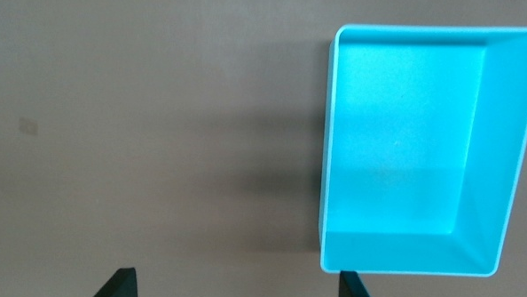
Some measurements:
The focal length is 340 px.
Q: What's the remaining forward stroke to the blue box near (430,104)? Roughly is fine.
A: 35 cm in the pointing direction.
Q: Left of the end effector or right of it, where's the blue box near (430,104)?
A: Confirmed: right.
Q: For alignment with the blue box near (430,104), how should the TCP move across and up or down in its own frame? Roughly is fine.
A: Move the gripper 26 cm right and 9 cm up.
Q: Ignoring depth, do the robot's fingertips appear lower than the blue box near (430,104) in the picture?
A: Yes.
